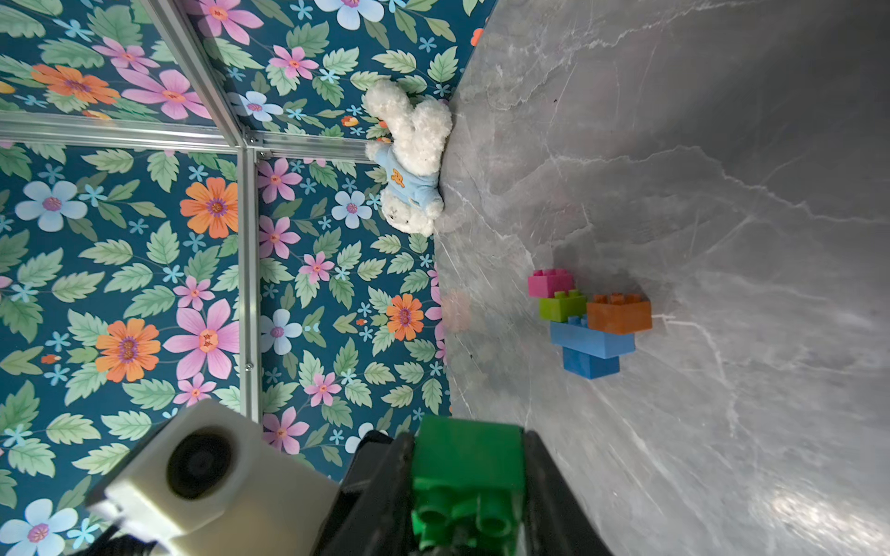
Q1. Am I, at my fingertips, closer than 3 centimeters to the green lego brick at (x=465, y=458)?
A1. yes

